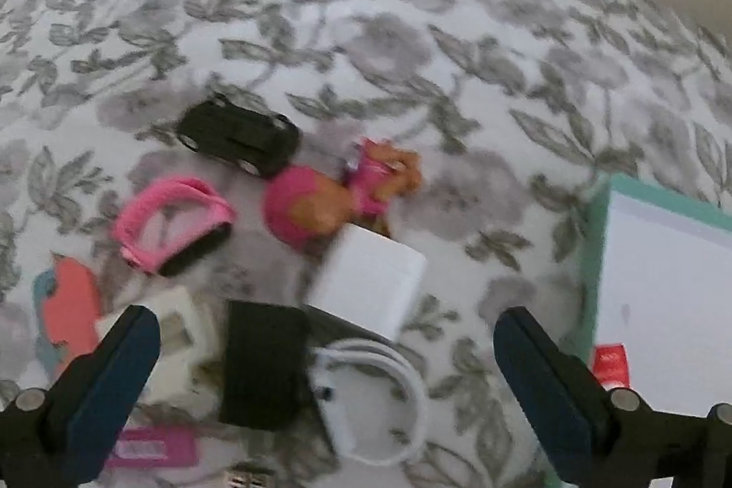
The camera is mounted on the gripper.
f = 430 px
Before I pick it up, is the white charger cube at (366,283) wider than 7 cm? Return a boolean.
False

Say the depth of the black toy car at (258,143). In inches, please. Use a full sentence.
Measured from the camera, the black toy car at (258,143) is 8.7 in away.

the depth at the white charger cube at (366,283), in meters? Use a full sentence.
The white charger cube at (366,283) lies at roughly 0.181 m from the camera.

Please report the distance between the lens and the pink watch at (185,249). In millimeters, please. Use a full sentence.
Seen from the camera, the pink watch at (185,249) lies at a depth of 207 mm.

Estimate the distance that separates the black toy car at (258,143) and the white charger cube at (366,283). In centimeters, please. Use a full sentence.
The real-world distance between the black toy car at (258,143) and the white charger cube at (366,283) is approximately 9.3 cm.

